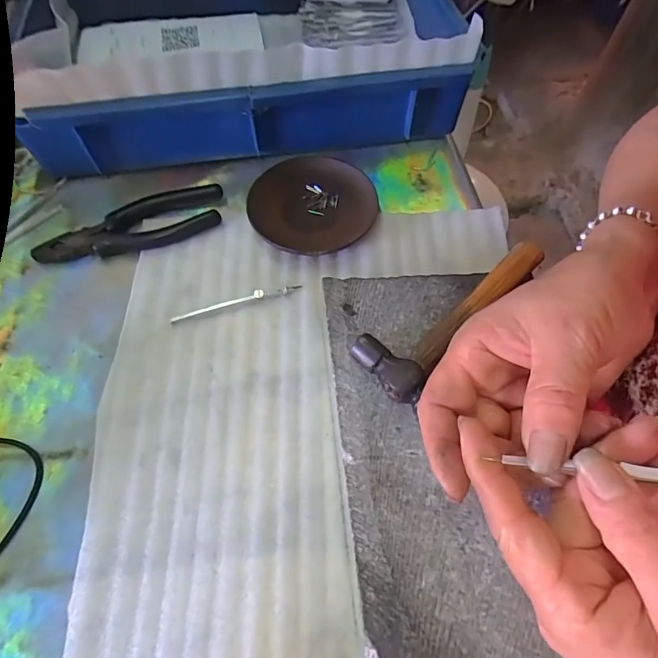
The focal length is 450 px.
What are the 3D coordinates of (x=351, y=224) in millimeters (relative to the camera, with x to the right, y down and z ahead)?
(20, -94, 407)

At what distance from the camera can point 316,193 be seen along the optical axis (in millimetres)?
427

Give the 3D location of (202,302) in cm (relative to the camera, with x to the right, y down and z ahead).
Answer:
(-10.4, -2.2, 37.1)

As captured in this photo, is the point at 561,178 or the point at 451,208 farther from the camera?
the point at 561,178

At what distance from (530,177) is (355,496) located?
1.18 m

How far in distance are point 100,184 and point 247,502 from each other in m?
0.34

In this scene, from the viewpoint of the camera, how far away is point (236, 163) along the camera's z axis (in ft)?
1.47

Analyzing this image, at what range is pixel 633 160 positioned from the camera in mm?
299

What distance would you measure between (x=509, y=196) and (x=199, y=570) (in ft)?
3.79

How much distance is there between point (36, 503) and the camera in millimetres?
303

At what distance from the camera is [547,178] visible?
1171 millimetres

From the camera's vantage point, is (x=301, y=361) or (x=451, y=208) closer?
(x=301, y=361)

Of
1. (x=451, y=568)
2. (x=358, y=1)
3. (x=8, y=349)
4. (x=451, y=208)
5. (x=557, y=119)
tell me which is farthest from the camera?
(x=557, y=119)

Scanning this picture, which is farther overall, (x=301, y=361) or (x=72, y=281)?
(x=72, y=281)

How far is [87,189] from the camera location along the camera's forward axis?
0.44 m

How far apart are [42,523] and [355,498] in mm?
213

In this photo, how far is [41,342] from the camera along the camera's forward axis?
0.36 m

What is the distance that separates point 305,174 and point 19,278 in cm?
27.0

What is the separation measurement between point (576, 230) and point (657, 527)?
3.710ft

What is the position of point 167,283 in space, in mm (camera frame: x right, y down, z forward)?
(-138, -38, 383)

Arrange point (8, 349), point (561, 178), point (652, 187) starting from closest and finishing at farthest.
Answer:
point (652, 187) → point (8, 349) → point (561, 178)

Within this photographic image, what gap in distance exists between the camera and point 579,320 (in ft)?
0.61

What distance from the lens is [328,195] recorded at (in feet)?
1.41
